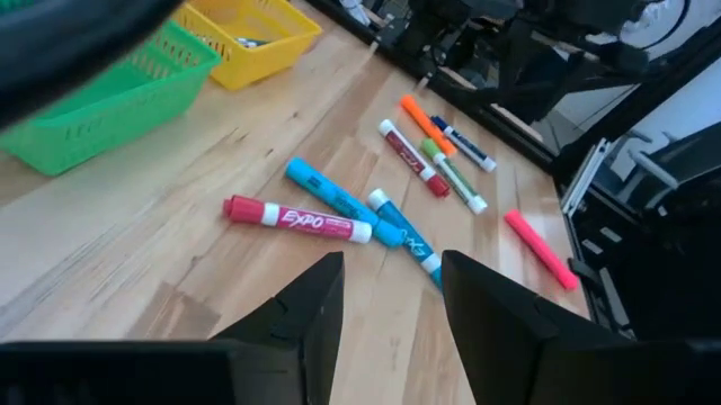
The light blue marker located at 334,196 lies roughly 217 mm from the fingertips.
Measured from the fingertips, the green marker located at 471,198 is 363 mm away.
The pink marker located at 246,209 is positioned to the gripper's left.
Along the gripper's pointing direction, the pink marker located at 246,209 lies ahead of the fingertips by 151 mm.
